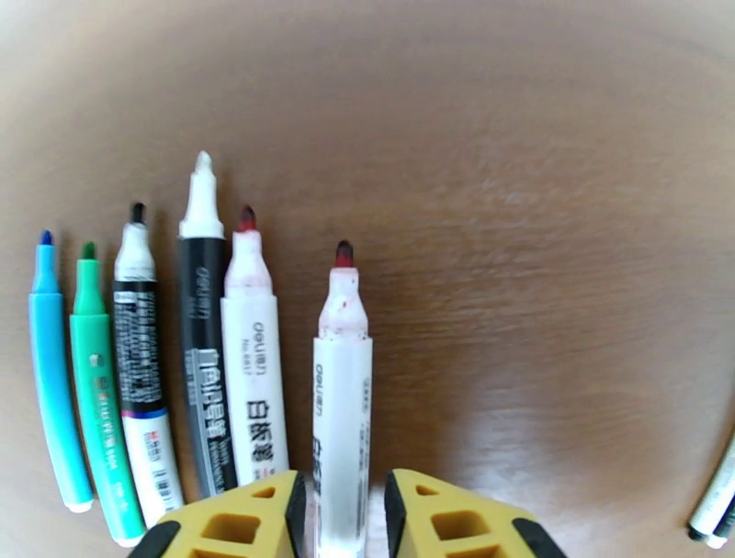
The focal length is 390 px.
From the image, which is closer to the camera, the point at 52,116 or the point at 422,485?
the point at 422,485

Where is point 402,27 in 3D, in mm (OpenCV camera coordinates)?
(18, -89, 106)

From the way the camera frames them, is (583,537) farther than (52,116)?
No

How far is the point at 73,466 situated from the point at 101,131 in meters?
0.14

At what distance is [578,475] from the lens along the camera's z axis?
0.330 ft

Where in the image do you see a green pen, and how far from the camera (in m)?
(99, 414), 0.110 m

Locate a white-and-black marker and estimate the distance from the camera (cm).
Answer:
[142,367], 10.5 cm

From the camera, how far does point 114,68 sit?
122 millimetres

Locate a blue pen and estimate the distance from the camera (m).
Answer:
[53, 385], 0.114 m

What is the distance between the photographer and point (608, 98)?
9.6 centimetres

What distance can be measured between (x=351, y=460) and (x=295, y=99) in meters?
0.11

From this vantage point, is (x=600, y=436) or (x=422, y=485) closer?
(x=422, y=485)

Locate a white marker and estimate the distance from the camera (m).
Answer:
(341, 414), 0.093 m

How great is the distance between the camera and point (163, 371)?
0.389 feet

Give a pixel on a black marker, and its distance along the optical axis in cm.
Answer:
(204, 367), 10.1 cm

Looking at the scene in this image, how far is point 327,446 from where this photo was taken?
94mm

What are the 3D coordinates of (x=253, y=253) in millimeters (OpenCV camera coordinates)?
(-26, -10, 102)

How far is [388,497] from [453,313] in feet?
0.17

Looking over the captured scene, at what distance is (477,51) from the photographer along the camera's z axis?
0.337 ft

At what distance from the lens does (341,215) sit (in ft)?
0.36

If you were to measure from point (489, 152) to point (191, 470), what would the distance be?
144mm

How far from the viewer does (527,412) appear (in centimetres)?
10.3
